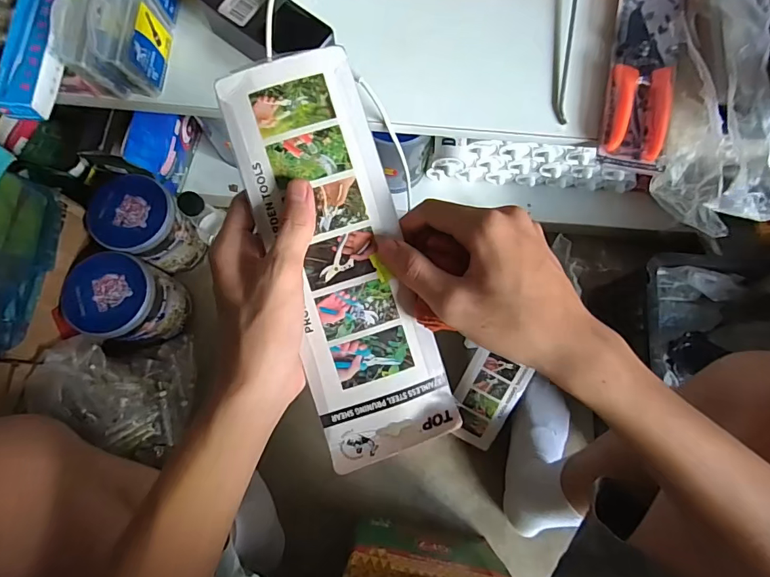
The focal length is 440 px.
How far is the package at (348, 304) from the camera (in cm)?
28.7
